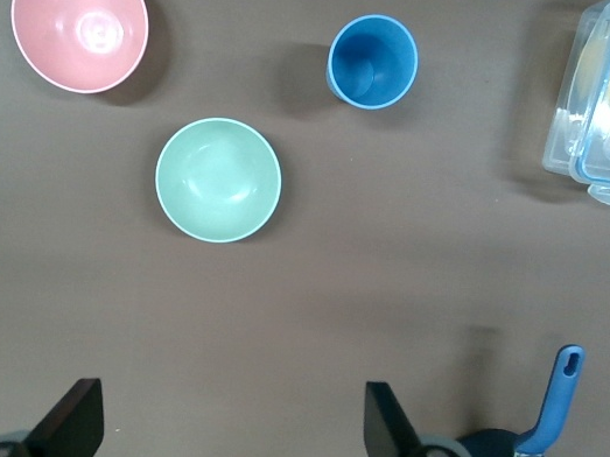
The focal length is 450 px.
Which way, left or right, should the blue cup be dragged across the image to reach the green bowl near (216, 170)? Left.
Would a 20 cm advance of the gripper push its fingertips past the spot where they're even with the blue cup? No.
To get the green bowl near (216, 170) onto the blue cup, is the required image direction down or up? Up.
